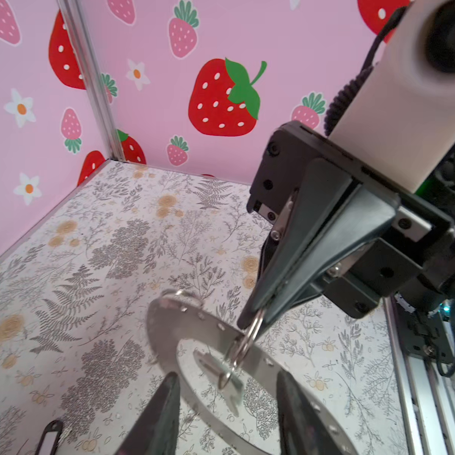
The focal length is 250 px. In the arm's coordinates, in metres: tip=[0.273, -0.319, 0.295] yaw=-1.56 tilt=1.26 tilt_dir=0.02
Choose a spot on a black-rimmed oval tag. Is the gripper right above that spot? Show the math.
Black-rimmed oval tag: pixel (50, 433)
Going straight down, the gripper lands: below the picture
Error right in the picture ≈ -0.227 m
Error up in the picture ≈ 0.038 m
Picture right, in the arm's axes = (cos(yaw), sin(yaw)) = (cos(-1.56), sin(-1.56)) = (0.011, -1.000)
Picture up, in the arm's axes = (-sin(yaw), cos(yaw)) = (1.000, 0.011)
Move = error right × picture right + error up × picture up = -0.227 × (0.011, -1.000) + 0.038 × (1.000, 0.011) = (0.036, 0.227) m
Goal = tip + move = (0.273, -0.319) + (0.036, 0.227) = (0.309, -0.092) m
Length of the move = √(0.036² + 0.227²) = 0.230 m
Lined up (within 0.02 m)? 0.230 ≥ 0.02, so no
